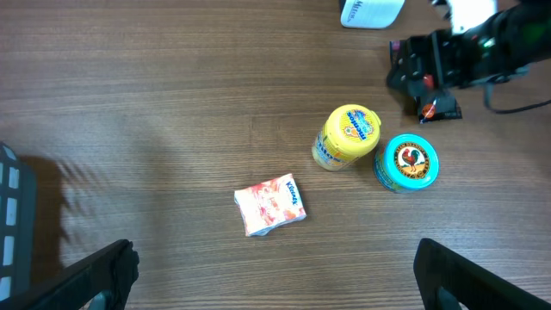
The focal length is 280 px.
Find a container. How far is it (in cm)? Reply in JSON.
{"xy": [347, 138], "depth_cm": 28.4}
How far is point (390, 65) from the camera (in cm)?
43.0
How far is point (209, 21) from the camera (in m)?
0.418
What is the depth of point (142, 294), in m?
0.303
